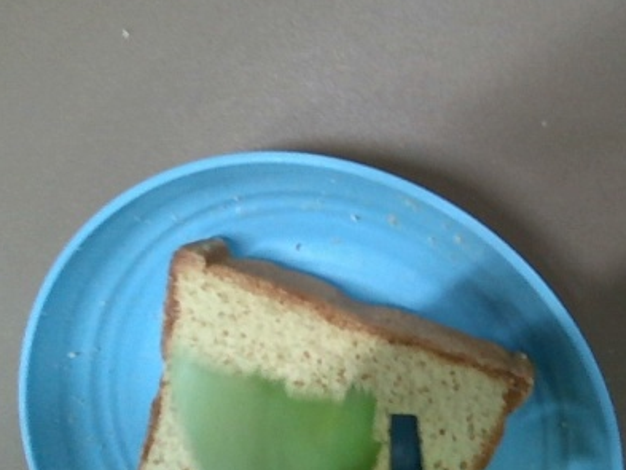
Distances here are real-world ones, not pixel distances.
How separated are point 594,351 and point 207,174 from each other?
129 mm

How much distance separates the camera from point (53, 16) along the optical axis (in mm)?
219

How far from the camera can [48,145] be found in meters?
0.231

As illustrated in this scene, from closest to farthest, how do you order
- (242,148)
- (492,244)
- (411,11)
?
(492,244), (411,11), (242,148)

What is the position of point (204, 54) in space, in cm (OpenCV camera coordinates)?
(-3.5, -5.8, 20.4)

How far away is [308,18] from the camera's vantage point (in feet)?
0.622

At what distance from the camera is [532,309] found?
16.6 cm

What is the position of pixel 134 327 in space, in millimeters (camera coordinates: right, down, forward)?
(-63, 33, 226)

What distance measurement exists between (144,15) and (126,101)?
0.096 feet

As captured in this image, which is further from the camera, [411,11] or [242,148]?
[242,148]

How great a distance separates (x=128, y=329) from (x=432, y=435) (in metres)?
0.114

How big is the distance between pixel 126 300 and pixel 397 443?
0.386ft

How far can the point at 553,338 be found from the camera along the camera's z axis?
0.542 feet

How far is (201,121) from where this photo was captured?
0.209m

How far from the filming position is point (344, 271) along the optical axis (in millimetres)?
196

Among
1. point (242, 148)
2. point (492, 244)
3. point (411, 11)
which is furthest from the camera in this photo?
point (242, 148)

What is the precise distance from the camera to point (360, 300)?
195 millimetres

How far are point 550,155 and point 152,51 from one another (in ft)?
0.436

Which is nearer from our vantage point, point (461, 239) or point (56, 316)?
point (461, 239)

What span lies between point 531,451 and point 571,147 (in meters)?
0.093

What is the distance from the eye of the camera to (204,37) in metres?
0.203

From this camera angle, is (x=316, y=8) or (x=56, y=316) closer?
(x=316, y=8)

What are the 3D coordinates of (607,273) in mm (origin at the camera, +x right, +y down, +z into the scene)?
(88, 12, 176)
